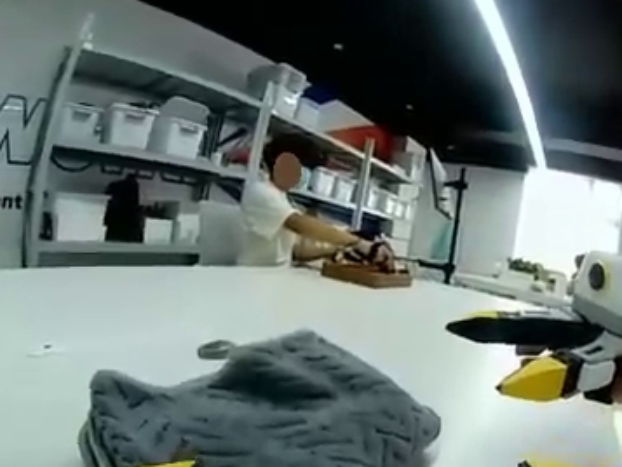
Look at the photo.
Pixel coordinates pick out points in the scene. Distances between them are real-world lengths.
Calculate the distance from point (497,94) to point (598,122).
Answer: ~1.348 meters
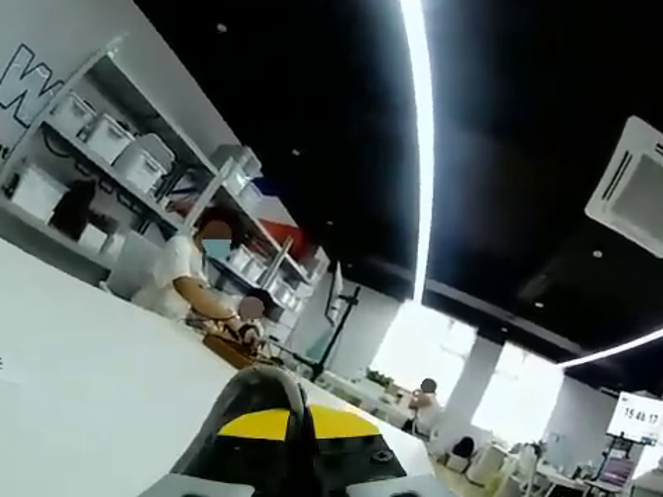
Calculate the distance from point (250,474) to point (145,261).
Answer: ~1.627 meters
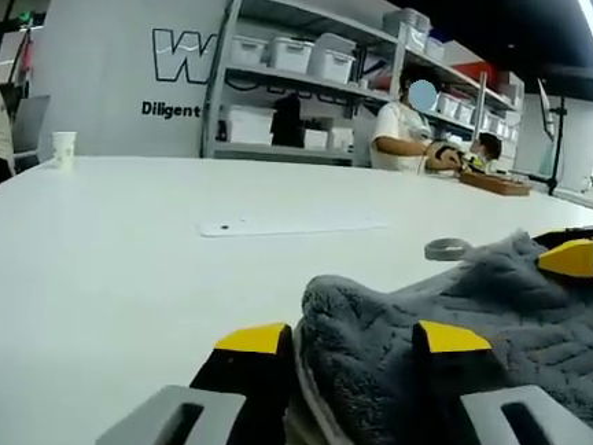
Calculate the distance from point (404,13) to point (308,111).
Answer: ~1.390 meters
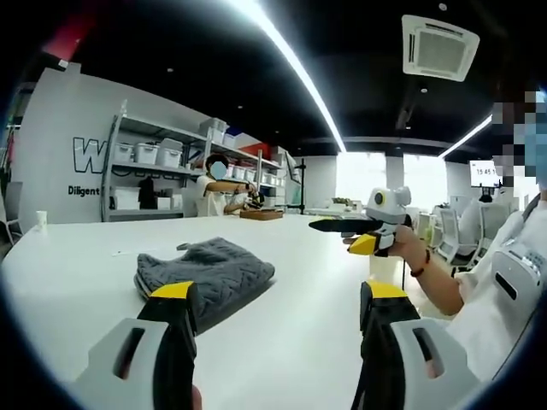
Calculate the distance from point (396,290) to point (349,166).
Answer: ~5.579 meters
